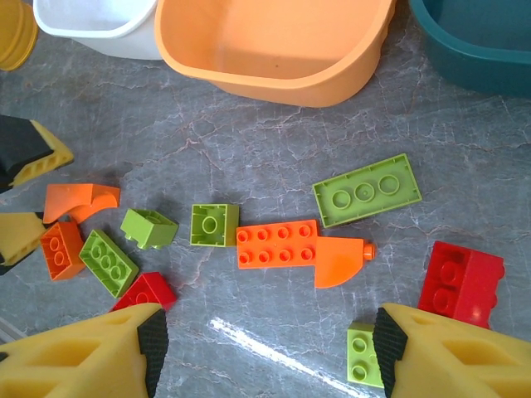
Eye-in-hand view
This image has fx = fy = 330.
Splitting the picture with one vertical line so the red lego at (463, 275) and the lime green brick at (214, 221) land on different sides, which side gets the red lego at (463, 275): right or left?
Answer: Right.
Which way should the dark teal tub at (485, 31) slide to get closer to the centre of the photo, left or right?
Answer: Left.
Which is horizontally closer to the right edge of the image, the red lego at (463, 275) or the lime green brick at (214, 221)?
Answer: The red lego.
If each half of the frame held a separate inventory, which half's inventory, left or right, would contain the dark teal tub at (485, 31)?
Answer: Right.
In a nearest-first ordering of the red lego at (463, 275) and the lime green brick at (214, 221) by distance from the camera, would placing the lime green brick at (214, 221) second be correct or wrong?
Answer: Correct.
